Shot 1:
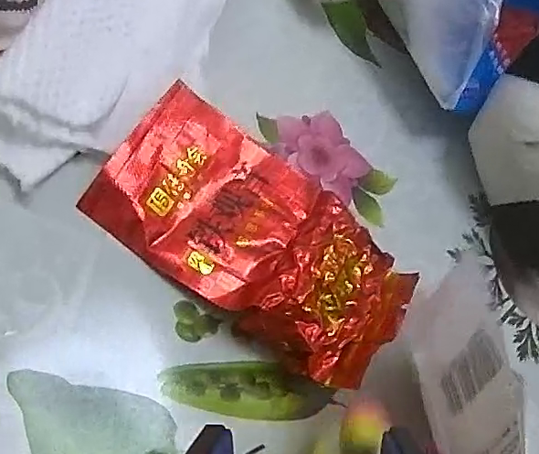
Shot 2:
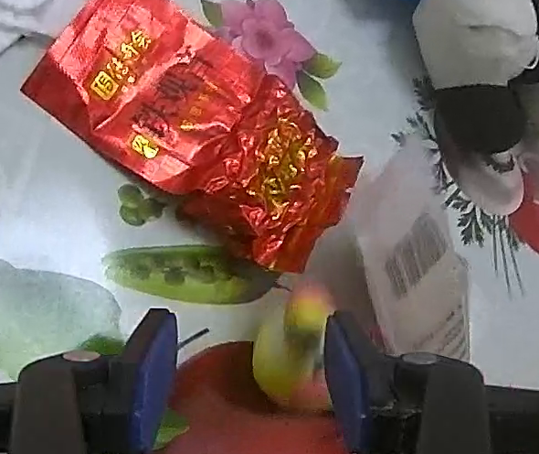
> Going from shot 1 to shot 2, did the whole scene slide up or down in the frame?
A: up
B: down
A
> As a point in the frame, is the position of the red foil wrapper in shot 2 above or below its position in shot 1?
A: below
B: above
B
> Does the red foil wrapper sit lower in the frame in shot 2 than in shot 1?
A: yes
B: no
B
